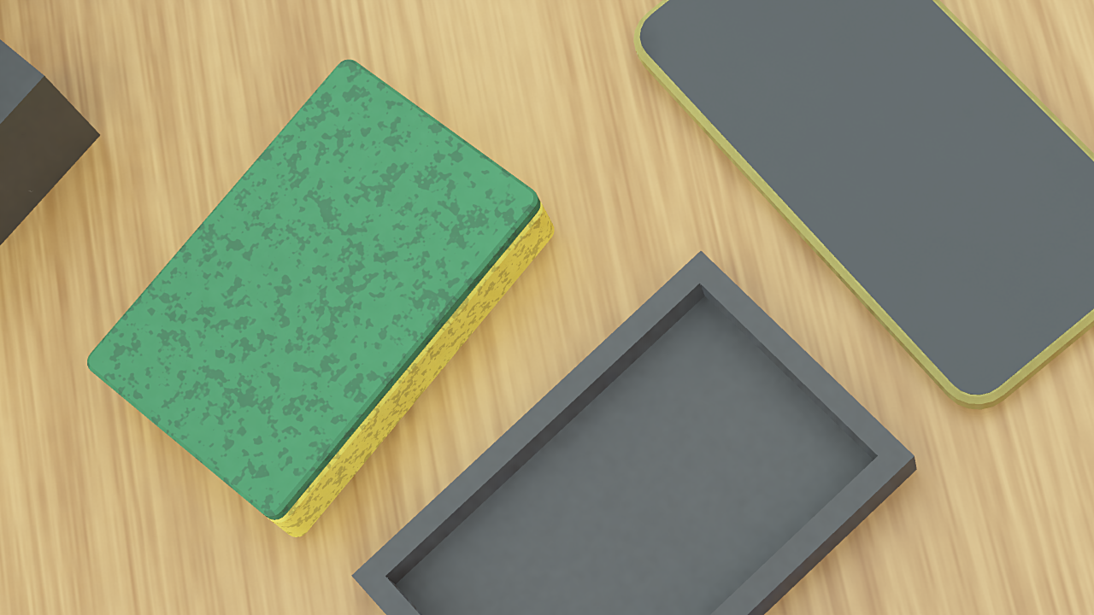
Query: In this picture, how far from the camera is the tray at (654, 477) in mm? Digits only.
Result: 628
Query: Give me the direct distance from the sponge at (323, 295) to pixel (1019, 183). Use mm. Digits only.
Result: 189
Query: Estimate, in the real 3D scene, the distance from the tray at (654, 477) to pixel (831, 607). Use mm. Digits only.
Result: 58
